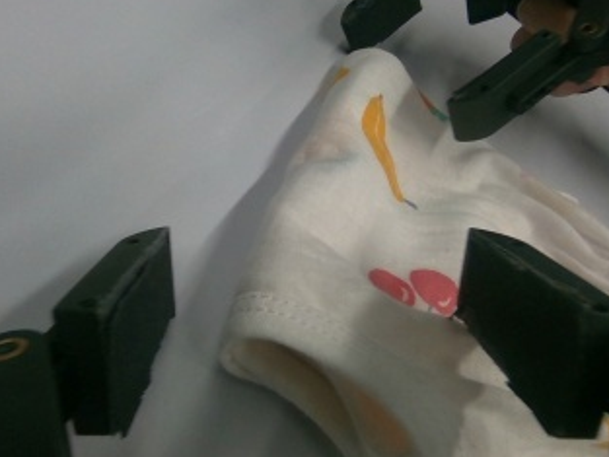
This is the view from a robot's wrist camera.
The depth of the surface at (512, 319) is 7.8 cm.
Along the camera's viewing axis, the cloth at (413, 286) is 10.1 cm out.
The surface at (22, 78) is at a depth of 11.5 cm.
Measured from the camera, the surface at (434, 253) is 11.8 cm away.
